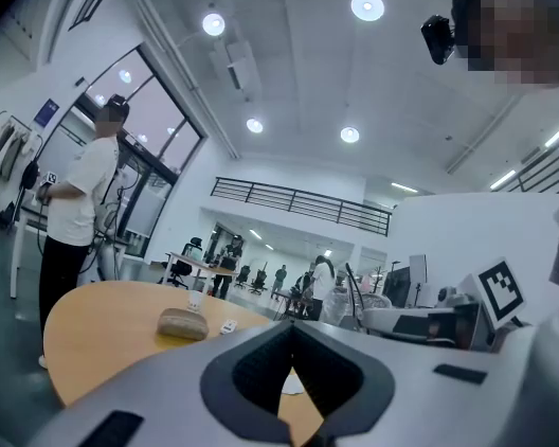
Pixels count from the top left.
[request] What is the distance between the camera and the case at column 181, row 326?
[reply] 1.3 feet.
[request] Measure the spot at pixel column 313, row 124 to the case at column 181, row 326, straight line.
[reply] 17.6 feet.
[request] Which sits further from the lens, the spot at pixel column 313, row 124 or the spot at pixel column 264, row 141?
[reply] The spot at pixel column 264, row 141.
